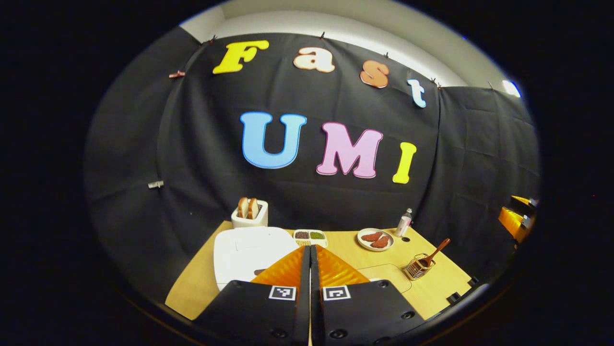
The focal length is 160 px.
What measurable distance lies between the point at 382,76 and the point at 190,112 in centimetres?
114.1

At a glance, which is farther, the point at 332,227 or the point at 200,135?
the point at 332,227

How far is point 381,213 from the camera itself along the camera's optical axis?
84.4 cm

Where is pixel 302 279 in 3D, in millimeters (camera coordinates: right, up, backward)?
(-4, -78, -81)

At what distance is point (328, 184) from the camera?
785mm

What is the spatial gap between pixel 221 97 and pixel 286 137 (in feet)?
1.456

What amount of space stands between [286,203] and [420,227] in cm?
91.8

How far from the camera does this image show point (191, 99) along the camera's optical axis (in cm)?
56.1

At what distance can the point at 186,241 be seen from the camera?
0.651 metres

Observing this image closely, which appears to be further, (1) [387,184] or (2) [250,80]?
(1) [387,184]

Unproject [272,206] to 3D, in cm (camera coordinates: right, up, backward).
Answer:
(-18.5, -18.0, -76.7)

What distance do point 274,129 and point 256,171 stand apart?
9.77 inches

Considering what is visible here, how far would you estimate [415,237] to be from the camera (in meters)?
0.660

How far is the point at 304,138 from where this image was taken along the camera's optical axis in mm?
724

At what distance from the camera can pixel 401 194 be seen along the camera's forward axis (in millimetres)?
833

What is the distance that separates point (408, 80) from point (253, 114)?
1.017 meters

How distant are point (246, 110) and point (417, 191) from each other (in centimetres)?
115.6

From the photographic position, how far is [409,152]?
778 millimetres

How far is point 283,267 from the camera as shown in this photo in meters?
0.098

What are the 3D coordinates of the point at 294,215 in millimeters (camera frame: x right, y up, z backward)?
(-75, -234, -790)
